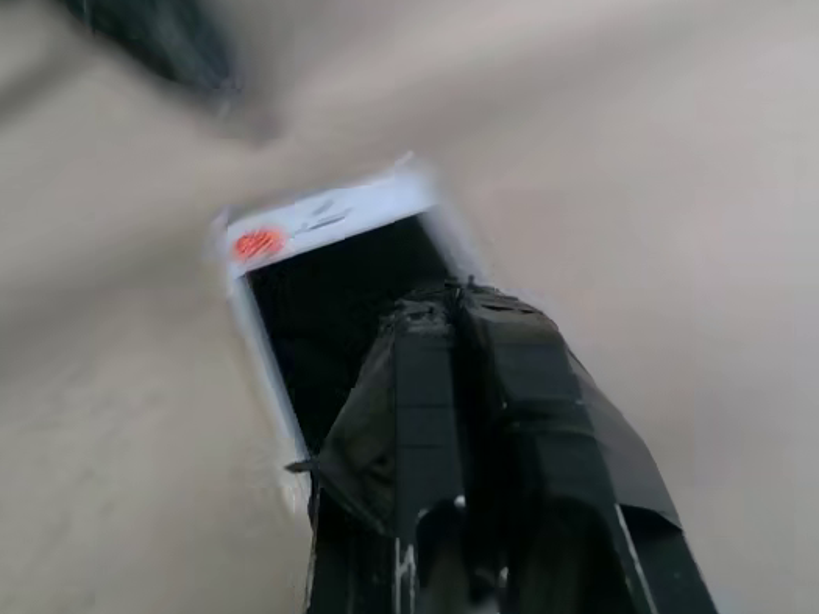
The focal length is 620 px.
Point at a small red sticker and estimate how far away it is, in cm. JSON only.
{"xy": [264, 240], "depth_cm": 16.1}
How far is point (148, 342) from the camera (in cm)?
14.6
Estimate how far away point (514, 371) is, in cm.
6.8
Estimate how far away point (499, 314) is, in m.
0.080
